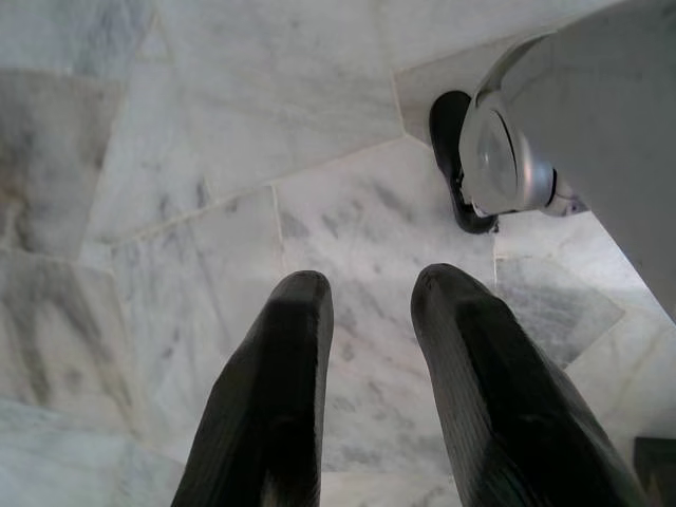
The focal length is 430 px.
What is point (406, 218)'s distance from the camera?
2.146ft

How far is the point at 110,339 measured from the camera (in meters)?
0.823

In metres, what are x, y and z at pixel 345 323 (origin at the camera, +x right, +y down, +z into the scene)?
(0.007, 0.116, 0.708)

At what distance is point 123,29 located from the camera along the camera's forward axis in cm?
67.6

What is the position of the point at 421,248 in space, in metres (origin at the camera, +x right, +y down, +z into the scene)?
(0.123, -0.007, 0.659)

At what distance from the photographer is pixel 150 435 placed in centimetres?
85.1

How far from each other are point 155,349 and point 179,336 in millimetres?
60

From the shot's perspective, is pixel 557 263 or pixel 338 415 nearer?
pixel 557 263

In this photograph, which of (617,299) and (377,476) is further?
(377,476)

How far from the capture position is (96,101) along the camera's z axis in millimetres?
714

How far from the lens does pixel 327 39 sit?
620 millimetres

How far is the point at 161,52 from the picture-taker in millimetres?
671

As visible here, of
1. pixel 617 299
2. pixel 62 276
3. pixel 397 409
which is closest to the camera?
pixel 617 299

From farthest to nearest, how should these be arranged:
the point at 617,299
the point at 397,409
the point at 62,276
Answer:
the point at 62,276
the point at 397,409
the point at 617,299

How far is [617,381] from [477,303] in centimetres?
71.6

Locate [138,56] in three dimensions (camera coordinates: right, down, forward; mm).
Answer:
(-323, -314, 680)

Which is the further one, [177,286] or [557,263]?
[177,286]

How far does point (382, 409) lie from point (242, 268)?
0.335 metres

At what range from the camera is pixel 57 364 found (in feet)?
2.835

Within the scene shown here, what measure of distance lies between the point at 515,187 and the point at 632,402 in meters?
0.582

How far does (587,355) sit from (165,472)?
0.813m

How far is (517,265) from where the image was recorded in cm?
63.7

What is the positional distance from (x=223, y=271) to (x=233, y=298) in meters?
0.049
